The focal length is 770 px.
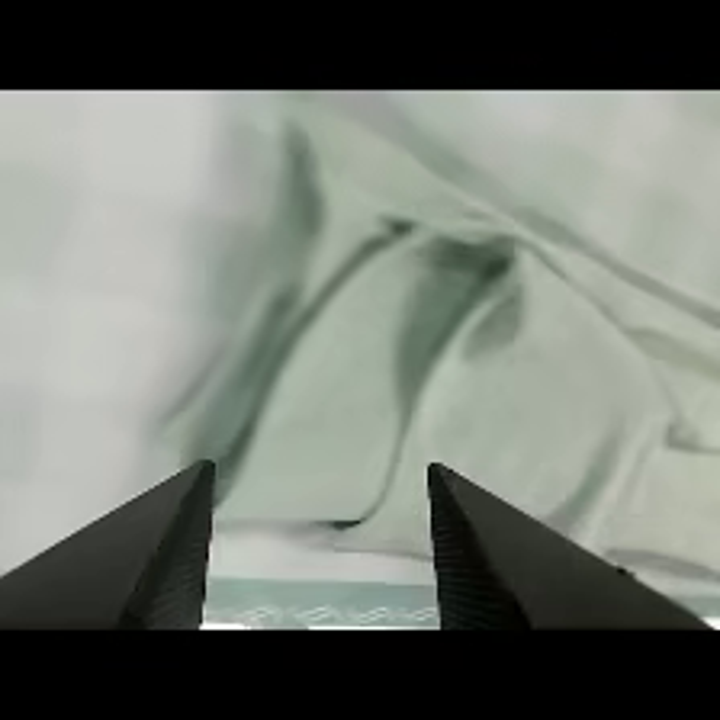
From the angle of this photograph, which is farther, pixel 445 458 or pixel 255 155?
pixel 445 458

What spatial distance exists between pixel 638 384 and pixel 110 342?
0.301 metres

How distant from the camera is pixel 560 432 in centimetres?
42.7

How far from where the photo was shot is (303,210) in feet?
1.015

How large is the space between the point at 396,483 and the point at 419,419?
35mm

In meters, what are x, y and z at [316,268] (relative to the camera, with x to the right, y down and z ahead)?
(-0.008, -0.043, 0.322)

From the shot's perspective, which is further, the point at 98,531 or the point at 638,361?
the point at 638,361

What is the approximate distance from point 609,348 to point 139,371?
0.844 feet

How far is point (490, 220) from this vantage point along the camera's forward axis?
1.166 feet

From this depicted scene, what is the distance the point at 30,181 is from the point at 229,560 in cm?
18.4

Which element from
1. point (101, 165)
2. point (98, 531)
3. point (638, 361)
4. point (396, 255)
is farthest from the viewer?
point (638, 361)

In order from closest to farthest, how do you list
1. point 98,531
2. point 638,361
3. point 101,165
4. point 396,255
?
1. point 98,531
2. point 101,165
3. point 396,255
4. point 638,361

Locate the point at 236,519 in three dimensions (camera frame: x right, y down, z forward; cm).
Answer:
(-4.5, 6.6, 34.7)

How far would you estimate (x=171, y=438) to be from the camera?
318 mm

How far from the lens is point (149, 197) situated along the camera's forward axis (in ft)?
0.915

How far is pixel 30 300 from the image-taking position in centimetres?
27.3

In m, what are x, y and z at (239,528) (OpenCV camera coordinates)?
(-0.043, 0.071, 0.349)

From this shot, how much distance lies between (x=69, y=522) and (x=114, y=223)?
121 mm

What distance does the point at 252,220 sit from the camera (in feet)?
0.986

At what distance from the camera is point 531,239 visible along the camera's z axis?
371mm

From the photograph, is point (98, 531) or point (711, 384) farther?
point (711, 384)

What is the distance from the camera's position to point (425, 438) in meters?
0.383

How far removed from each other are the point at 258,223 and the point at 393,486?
0.153 m
